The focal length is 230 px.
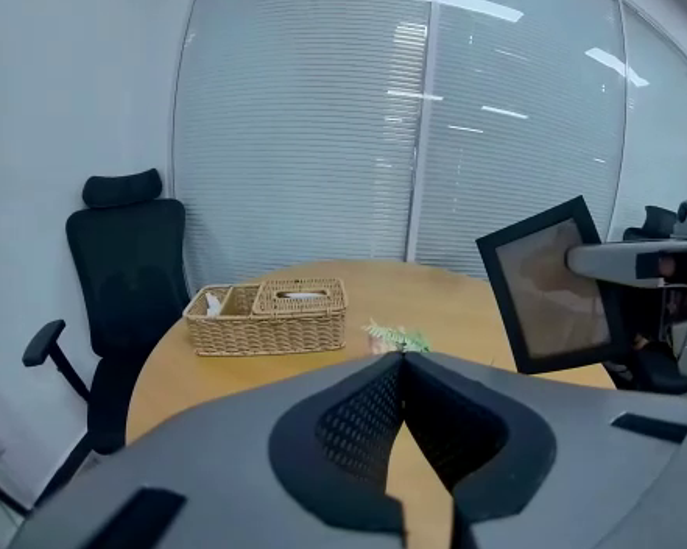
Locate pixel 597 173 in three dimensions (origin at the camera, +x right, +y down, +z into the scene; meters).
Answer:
(1.164, -0.438, 0.629)

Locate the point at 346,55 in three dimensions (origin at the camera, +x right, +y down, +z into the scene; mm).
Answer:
(-30, -782, 643)

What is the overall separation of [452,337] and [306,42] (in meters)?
1.09

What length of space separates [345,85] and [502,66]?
0.63 meters

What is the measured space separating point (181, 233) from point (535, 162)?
150.3cm

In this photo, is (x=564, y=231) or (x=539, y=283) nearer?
(x=564, y=231)

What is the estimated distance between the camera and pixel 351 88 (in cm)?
69.4

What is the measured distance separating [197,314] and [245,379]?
0.521ft

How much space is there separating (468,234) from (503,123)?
1.568 feet

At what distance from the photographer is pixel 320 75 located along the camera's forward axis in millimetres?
688

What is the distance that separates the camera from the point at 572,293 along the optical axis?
0.15 m

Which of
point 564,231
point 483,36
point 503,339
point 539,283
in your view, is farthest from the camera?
point 483,36

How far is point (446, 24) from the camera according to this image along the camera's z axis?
525 millimetres

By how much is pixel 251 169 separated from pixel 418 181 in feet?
2.14

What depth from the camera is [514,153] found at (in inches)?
27.02

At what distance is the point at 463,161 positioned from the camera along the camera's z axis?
0.74 metres

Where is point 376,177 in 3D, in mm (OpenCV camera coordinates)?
(113, -361, 817)

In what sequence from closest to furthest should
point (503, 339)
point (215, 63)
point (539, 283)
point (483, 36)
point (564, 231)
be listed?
point (564, 231)
point (539, 283)
point (503, 339)
point (483, 36)
point (215, 63)

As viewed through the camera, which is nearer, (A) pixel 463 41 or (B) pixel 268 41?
(A) pixel 463 41

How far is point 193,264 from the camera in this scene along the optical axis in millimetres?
1079

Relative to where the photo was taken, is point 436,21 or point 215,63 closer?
point 436,21

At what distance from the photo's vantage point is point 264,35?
2.101 feet

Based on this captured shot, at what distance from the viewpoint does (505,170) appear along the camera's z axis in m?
0.72
